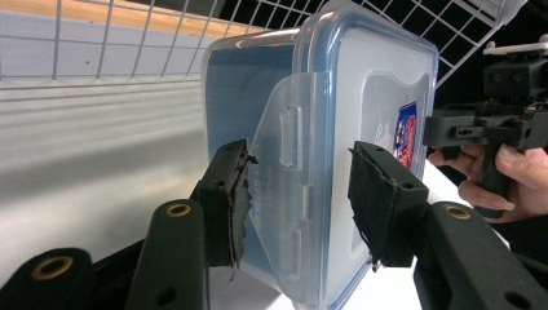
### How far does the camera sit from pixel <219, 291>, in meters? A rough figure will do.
0.15

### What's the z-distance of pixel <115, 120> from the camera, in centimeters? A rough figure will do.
18

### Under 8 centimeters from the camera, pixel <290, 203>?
No.

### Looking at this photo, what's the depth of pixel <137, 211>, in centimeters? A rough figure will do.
15

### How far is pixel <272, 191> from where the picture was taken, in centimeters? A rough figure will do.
12

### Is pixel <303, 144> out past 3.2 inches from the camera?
Yes.

